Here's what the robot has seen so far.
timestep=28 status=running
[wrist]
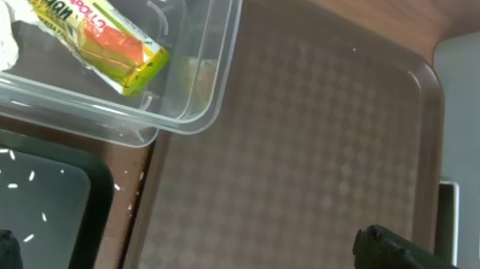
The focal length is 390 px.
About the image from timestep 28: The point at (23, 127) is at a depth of 26.2 cm.
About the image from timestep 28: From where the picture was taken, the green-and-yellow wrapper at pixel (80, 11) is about 27.0 cm away.
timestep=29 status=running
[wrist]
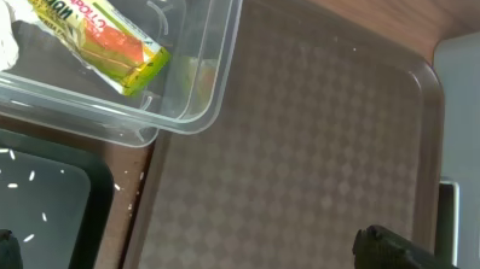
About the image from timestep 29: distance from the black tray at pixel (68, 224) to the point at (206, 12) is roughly 18.1 cm
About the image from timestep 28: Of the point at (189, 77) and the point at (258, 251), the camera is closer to the point at (189, 77).
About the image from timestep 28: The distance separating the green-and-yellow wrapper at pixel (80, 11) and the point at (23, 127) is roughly 9.4 cm.
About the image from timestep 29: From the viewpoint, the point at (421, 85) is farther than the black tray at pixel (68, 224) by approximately 18.7 cm.
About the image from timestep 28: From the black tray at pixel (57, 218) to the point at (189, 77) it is 13.9 cm.
